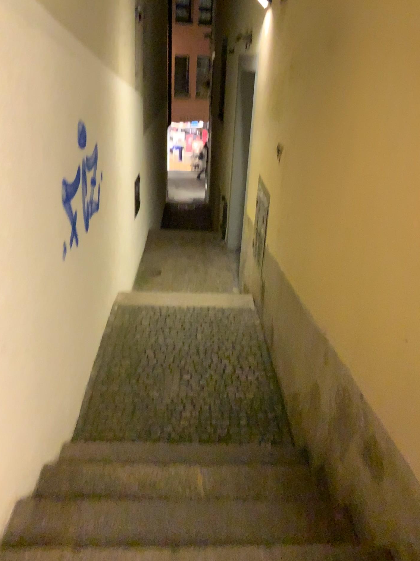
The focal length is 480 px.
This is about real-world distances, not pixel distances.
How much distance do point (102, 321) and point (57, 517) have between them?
2410mm

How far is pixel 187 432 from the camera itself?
278 centimetres

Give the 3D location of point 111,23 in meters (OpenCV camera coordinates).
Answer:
(-0.77, -2.01, 3.71)

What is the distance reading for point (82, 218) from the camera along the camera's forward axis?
2.87 meters

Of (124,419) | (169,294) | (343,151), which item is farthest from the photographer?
(169,294)

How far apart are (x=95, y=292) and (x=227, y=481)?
6.09 ft

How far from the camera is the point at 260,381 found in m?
3.40

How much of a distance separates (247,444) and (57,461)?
1.01 metres

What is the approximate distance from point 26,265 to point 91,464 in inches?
40.2

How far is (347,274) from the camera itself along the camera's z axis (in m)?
1.98

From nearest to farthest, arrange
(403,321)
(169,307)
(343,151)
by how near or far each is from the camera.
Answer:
(403,321), (343,151), (169,307)

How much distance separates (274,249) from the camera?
3.81 m

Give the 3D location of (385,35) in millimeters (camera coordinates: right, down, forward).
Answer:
(605, -844, 1627)

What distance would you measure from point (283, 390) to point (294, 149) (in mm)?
1632

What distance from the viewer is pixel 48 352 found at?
83.9 inches

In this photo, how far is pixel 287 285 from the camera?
10.6 feet

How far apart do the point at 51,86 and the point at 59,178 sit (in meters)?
0.42

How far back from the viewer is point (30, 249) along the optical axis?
5.99ft

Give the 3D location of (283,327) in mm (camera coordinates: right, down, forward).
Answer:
(511, 330, 3332)

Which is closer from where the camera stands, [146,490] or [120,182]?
[146,490]

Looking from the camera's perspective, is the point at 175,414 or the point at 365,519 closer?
the point at 365,519

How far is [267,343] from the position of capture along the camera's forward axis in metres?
3.88

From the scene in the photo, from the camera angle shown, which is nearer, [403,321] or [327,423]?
[403,321]
